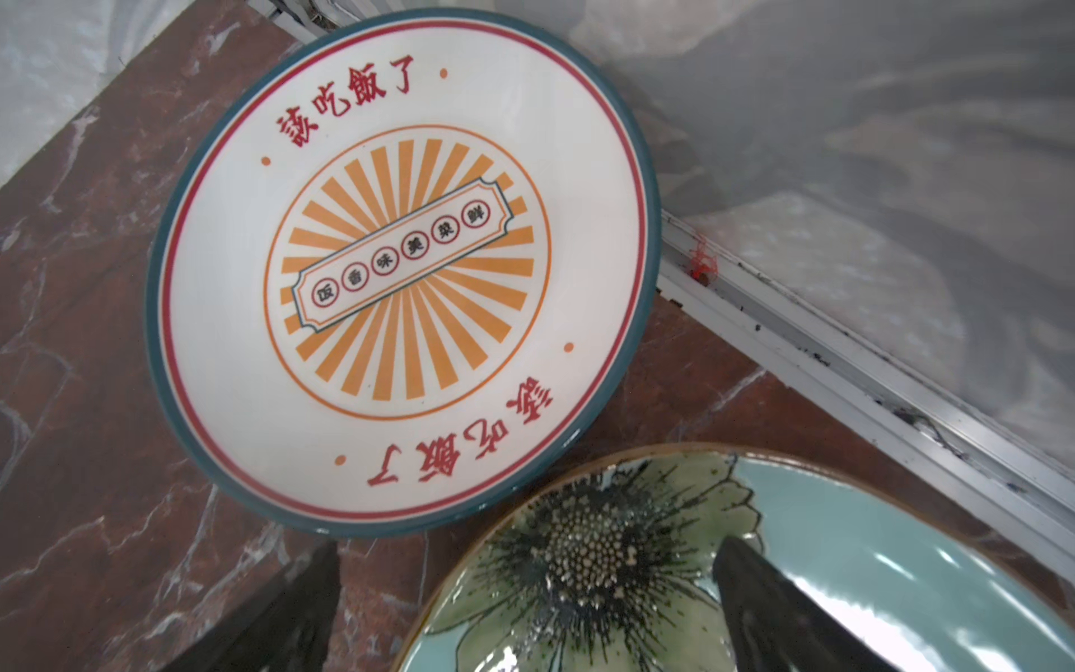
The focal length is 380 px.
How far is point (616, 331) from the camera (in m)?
0.127
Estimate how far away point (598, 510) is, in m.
0.117
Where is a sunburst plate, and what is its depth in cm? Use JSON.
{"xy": [401, 273], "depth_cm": 16.1}
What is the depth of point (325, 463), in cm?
13.6
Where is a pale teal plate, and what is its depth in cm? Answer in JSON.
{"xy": [872, 553], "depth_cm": 10.6}
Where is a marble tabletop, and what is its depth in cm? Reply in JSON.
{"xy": [87, 349], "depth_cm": 17.8}
